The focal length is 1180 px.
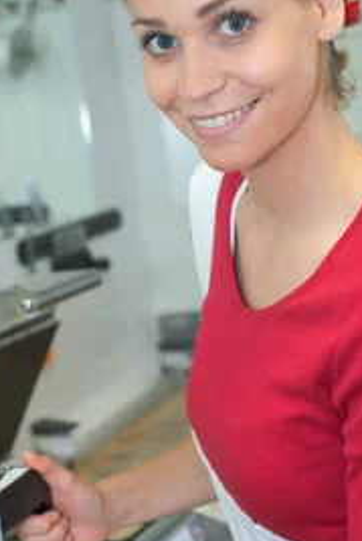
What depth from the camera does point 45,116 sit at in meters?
2.08

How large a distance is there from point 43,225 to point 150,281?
0.39 meters

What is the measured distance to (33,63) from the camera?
207 cm

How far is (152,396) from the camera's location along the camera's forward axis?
213cm

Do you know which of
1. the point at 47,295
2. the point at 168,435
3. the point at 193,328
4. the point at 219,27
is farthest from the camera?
the point at 193,328

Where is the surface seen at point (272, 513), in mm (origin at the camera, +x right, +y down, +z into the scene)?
(67, 178, 857)

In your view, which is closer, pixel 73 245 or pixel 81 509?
pixel 81 509

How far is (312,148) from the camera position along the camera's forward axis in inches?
32.4

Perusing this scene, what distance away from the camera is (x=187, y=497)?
106 cm

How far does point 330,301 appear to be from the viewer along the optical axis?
2.52ft

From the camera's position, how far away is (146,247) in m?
2.36

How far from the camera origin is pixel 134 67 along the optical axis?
234 cm

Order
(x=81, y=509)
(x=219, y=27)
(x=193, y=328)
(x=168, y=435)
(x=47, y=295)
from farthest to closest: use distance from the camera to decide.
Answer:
(x=193, y=328), (x=168, y=435), (x=47, y=295), (x=81, y=509), (x=219, y=27)

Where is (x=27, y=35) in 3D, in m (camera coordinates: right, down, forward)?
(-0.26, -0.40, 2.04)

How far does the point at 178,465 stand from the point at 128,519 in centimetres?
7

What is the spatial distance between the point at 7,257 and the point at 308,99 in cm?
103

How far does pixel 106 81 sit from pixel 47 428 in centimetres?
84

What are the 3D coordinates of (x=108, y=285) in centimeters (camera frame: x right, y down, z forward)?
(-13, 3, 214)

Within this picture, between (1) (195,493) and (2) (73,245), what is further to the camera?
(2) (73,245)

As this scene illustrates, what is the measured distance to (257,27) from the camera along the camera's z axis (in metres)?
0.75

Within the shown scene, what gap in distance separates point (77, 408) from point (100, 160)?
48cm

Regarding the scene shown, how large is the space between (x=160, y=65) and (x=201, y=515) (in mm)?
625
